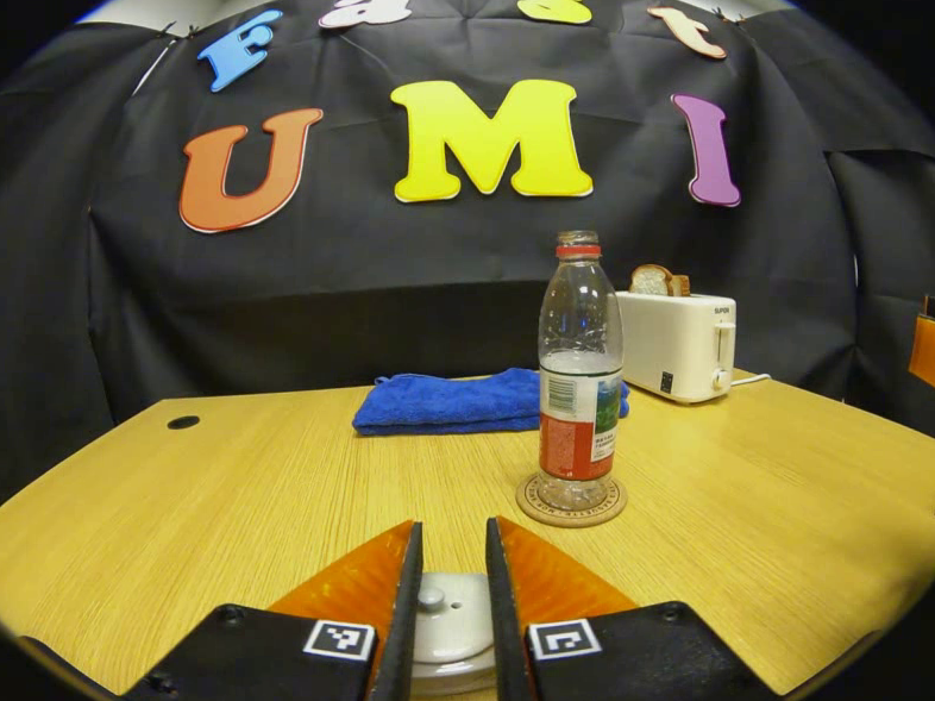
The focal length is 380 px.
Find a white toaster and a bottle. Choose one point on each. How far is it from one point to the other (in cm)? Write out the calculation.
White toaster: pixel (678, 329), depth ≈ 41.2 cm
Bottle: pixel (577, 319), depth ≈ 21.5 cm
Offset across the image ≈ 20.1 cm
Depth offset = 41.2 - 21.5 = 19.7 cm
Straight-line distance = √(offset across the image² + depth offset²) = √(20.1² + 19.7²) = 28.1 cm
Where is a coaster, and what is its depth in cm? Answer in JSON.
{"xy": [592, 515], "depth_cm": 23.8}
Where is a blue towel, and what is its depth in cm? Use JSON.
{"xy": [413, 402], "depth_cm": 43.0}
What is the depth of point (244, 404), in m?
0.51
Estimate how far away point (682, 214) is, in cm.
54.6
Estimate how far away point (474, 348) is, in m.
0.60
